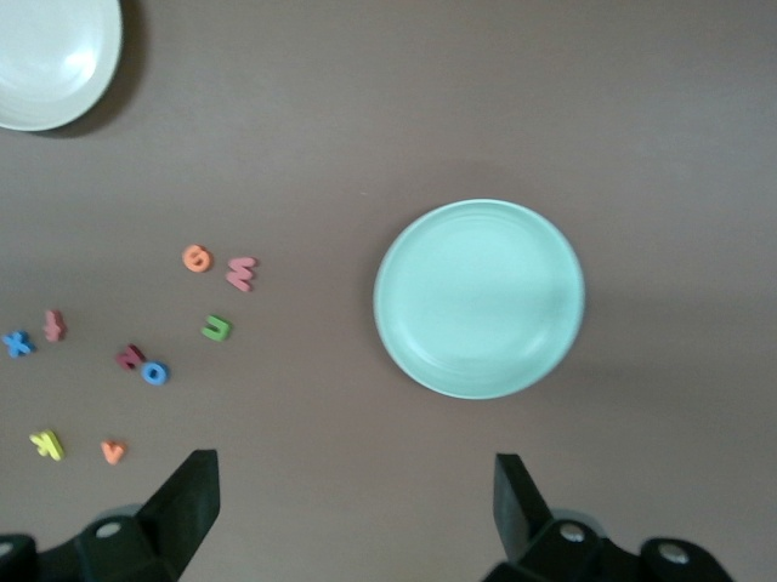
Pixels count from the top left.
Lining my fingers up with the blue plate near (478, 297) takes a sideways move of four inches right.
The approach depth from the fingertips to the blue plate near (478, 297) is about twelve inches.
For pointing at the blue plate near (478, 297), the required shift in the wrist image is up.
